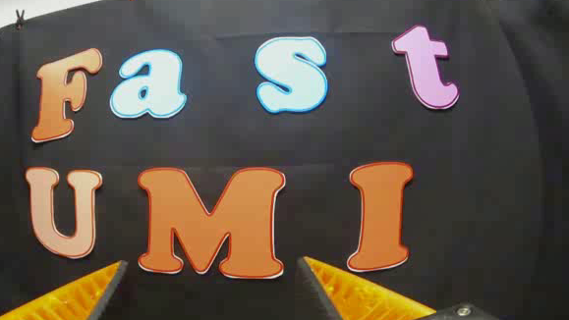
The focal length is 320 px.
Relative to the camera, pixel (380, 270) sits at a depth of 689 millimetres.
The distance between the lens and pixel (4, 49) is 809 millimetres.
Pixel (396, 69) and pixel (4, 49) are 1369 millimetres apart.
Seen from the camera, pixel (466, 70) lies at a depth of 798 millimetres.
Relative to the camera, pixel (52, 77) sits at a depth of 784 millimetres.
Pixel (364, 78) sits 778 millimetres from the camera.
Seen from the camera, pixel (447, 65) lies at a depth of 799 millimetres.
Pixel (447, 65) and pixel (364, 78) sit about 278 millimetres from each other.
